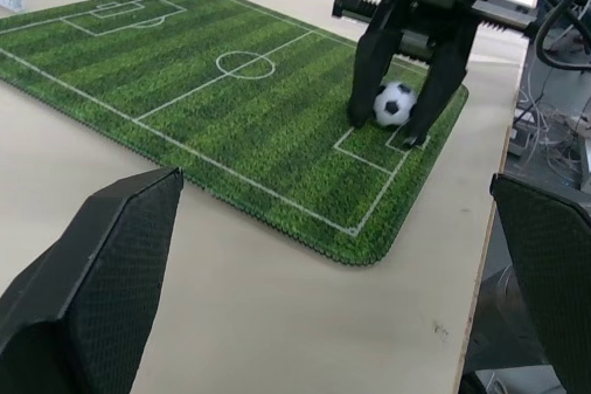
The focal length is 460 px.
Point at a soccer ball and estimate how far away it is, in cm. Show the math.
Location: (396, 99)
Opposite edges: (395, 82), (395, 125)
Span in the image = 125 - 82 = 43 px
Actual span ≈ 2.3 cm
Depth = focal length · actual span / span in the image = 460 · 2.3 / 43 = 24.6 cm
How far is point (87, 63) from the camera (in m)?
0.238
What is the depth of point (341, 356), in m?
0.141
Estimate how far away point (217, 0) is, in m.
0.357
